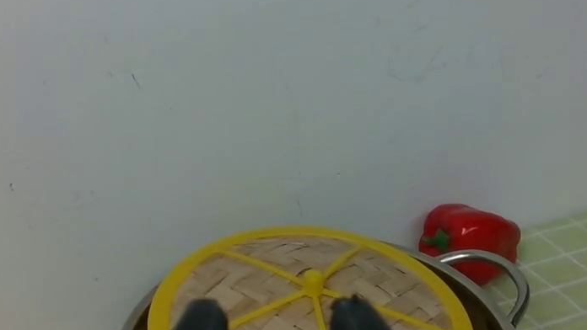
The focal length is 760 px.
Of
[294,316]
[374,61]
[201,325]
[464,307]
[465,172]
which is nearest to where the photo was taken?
[201,325]

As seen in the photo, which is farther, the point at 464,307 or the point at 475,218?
the point at 475,218

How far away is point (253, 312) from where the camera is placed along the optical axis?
0.508 m

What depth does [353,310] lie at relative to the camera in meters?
0.110

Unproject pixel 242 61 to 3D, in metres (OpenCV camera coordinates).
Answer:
(-0.040, -0.082, 0.598)

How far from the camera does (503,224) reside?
0.704 metres

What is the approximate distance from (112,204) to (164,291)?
0.327 feet

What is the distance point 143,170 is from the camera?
1.976ft

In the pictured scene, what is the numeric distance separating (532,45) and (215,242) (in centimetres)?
34.9

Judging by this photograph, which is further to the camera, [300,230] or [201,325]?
[300,230]

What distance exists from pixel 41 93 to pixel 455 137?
37.9 cm

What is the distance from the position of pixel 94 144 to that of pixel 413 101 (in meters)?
0.284

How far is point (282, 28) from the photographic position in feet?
1.968

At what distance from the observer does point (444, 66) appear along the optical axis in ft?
2.238

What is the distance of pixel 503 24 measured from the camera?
0.688m

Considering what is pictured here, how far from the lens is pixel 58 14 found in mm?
524

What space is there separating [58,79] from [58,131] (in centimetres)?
4.1

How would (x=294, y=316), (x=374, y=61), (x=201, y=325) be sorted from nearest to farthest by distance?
(x=201, y=325) → (x=294, y=316) → (x=374, y=61)

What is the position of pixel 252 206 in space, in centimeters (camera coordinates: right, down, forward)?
(-3.6, 3.6, 66.0)

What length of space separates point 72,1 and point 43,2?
0.020m

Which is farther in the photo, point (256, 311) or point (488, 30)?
point (488, 30)

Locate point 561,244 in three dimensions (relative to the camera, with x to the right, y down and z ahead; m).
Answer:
(0.268, 0.080, 0.778)

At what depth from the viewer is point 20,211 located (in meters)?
0.573
